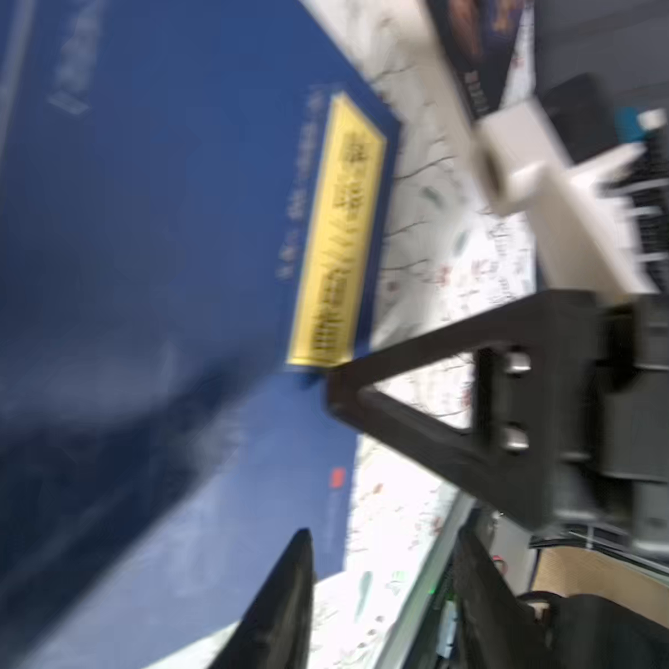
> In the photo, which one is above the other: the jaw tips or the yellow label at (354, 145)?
the yellow label at (354, 145)
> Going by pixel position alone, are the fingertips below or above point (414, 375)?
below
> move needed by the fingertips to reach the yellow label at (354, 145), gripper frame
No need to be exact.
left by 0.01m; up by 0.08m; forward by 0.11m
